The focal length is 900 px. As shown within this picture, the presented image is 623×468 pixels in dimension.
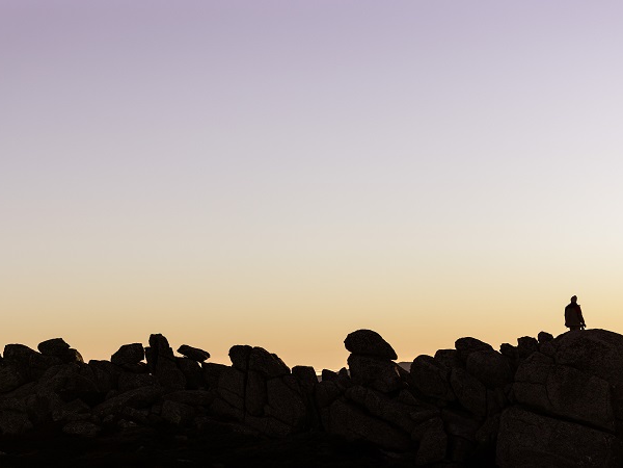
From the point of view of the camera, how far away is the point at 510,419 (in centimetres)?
5680

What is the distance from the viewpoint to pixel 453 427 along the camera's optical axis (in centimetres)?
5986

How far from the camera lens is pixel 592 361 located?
185 ft

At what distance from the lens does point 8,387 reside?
3118 inches

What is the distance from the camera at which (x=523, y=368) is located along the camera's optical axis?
58422 mm

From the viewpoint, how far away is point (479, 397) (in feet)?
207

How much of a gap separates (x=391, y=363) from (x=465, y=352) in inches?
229

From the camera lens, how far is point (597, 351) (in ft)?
186

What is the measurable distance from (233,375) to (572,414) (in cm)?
2850

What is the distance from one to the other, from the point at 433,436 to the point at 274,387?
15.9m

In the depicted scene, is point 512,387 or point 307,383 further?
point 307,383

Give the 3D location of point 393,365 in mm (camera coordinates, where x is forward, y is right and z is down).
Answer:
(69789, 6368, 10266)

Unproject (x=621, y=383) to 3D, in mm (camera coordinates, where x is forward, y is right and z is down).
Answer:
(55738, 19468, 9366)

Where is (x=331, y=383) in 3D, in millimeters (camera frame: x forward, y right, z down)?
(68045, 1543, 11333)

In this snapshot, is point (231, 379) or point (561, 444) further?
point (231, 379)

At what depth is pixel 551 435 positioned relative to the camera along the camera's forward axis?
5459cm

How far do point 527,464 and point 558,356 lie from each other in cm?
739

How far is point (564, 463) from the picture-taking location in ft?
176

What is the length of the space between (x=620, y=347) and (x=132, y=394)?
126ft

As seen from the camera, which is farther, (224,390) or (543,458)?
(224,390)

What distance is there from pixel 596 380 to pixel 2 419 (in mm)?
45283
